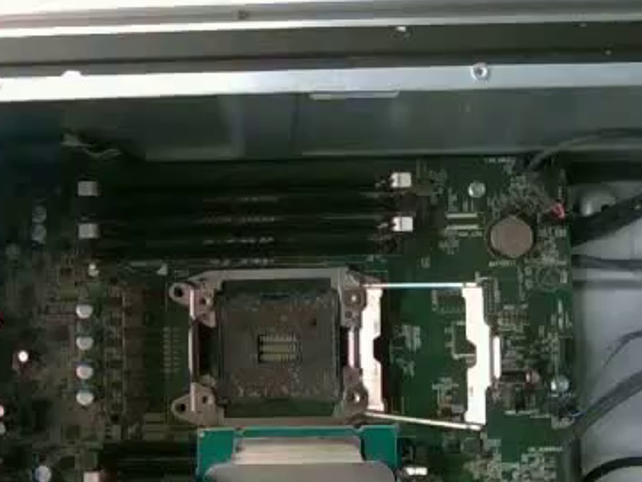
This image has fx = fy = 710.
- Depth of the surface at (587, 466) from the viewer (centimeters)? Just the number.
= 35.8
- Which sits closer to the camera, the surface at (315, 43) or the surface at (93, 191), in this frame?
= surface at (315, 43)
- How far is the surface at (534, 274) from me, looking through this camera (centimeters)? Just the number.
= 35.3
